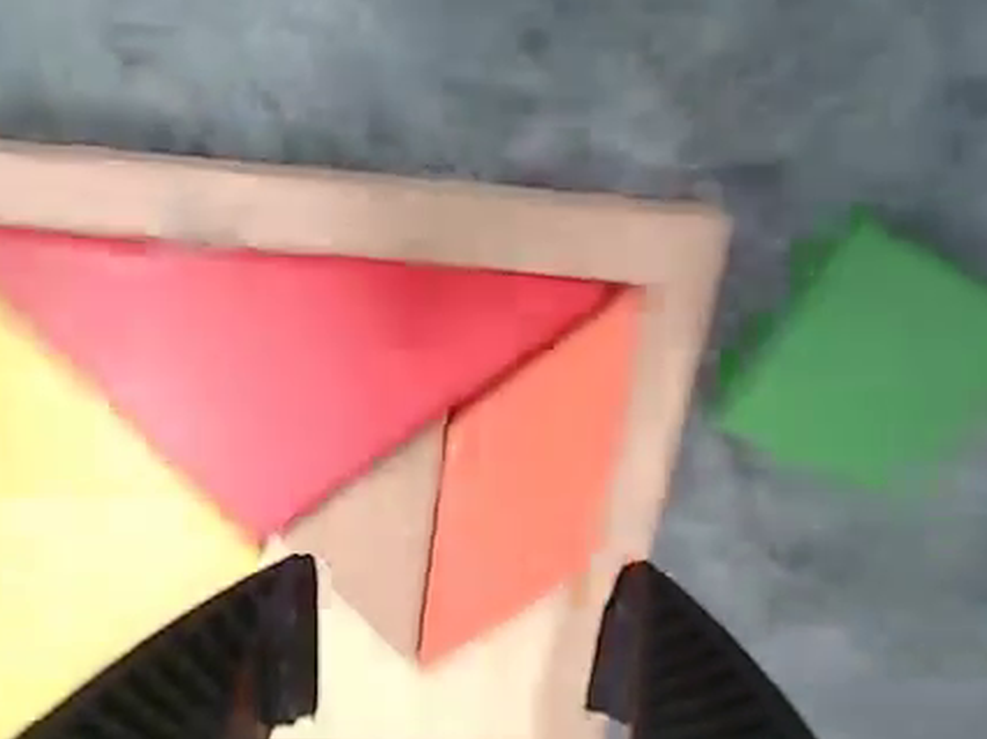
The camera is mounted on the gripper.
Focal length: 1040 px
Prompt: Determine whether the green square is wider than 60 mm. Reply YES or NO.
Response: NO.

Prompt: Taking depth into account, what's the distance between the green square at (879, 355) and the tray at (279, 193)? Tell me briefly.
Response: approx 87 mm

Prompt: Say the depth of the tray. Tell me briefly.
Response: Roughly 144 mm from the viewpoint.

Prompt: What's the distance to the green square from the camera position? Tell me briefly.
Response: Estimated at 148 mm.

